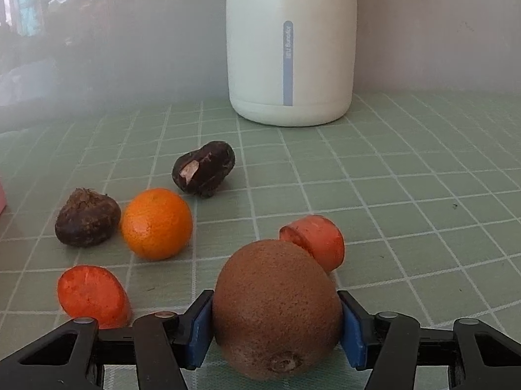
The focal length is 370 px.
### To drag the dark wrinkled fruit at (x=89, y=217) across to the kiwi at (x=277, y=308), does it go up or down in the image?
Down.

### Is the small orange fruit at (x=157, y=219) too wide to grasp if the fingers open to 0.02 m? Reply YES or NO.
YES.

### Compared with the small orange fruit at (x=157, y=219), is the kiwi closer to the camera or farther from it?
Closer.

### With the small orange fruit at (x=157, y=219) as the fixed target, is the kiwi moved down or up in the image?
Up.

